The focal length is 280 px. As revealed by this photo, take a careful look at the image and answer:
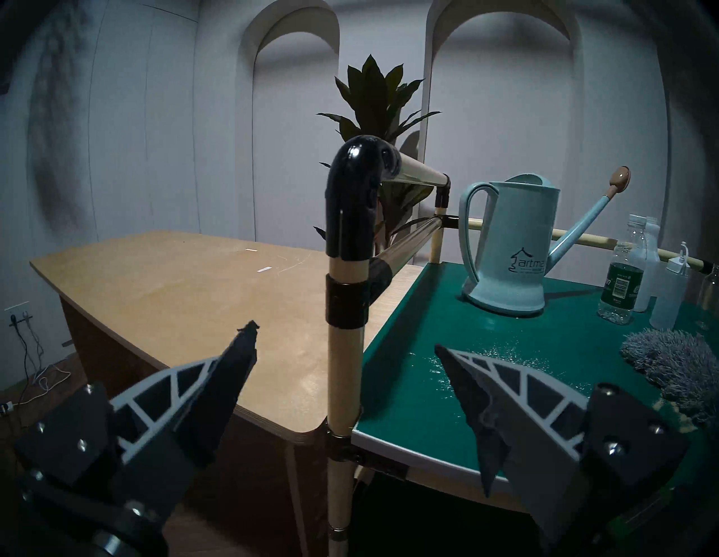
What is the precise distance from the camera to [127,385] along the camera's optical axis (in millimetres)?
1055

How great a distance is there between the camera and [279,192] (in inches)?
80.35

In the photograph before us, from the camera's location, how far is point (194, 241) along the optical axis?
0.972 meters

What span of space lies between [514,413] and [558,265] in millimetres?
1662

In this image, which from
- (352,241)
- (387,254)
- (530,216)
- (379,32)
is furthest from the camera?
(379,32)

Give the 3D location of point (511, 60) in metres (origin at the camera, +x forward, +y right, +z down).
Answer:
(1.257, 0.870, -1.191)

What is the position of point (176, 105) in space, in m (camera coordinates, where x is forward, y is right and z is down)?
(1.767, -1.310, -1.265)

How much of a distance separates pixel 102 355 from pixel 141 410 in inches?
53.16

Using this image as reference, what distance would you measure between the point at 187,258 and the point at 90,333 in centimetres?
62.9

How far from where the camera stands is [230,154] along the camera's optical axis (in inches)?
74.95

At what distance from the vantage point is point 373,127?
123.1 cm

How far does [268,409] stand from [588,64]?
183.5 centimetres

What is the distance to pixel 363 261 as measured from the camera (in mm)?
179

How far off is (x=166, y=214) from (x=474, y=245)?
2.175 meters

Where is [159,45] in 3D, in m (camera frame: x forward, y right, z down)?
(1.465, -1.361, -1.616)

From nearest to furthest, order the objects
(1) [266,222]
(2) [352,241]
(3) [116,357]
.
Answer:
(2) [352,241], (3) [116,357], (1) [266,222]

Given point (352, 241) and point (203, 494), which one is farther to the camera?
point (203, 494)

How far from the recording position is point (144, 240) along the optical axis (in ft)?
3.250

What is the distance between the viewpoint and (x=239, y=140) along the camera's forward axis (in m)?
1.903

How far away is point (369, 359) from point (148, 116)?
225.6 centimetres

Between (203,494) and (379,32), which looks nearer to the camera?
(203,494)

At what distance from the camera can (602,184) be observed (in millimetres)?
1116

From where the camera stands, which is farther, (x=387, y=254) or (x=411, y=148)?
(x=411, y=148)
